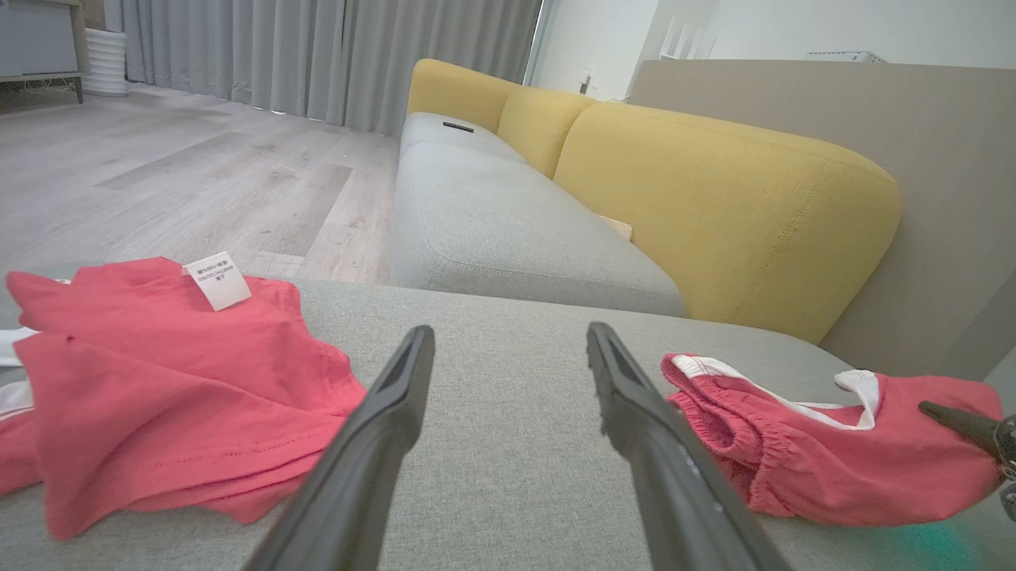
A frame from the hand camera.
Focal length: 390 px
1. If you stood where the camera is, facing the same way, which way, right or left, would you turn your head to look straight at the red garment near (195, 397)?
left
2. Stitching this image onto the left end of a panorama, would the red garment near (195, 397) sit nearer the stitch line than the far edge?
no
